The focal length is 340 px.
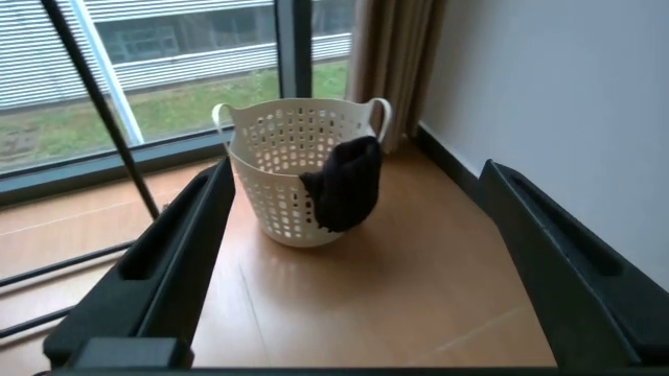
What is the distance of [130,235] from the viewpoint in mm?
1073

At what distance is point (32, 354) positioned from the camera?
801 mm
